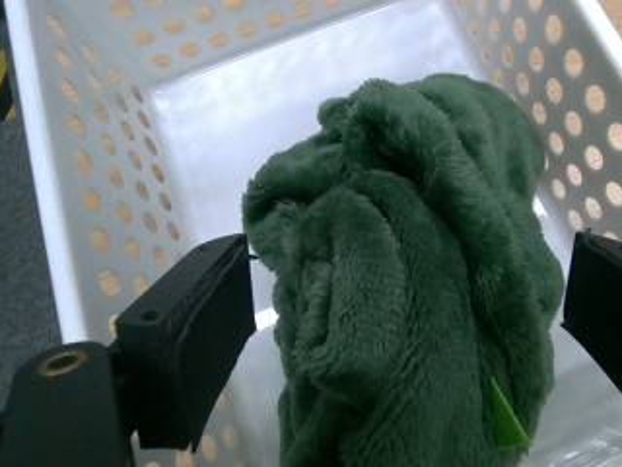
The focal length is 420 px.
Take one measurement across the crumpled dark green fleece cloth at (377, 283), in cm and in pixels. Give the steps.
Real size ≈ 9.2 cm
Edges: (274, 299), (553, 256)
Size in the image = sqrt((553 - 274)^2 + (299 - 256)^2) = 282 px
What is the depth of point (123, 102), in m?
0.18
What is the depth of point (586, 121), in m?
0.14
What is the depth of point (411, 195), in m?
0.10
